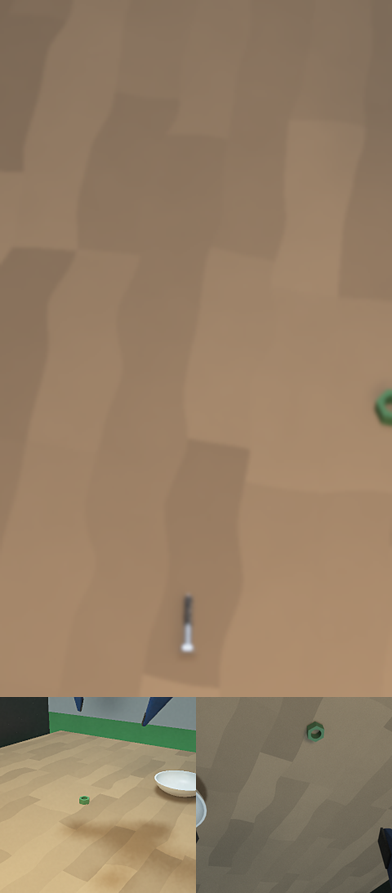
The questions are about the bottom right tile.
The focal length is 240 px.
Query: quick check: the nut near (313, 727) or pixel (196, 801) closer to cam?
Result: the nut near (313, 727)
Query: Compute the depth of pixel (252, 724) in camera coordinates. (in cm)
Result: about 28.0 centimetres
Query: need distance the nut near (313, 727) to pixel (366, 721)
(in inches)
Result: about 2.7 inches
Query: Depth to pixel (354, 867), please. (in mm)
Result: about 589 millimetres
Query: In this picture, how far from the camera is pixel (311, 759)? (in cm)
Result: about 32.6 centimetres
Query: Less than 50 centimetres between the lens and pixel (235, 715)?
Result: yes
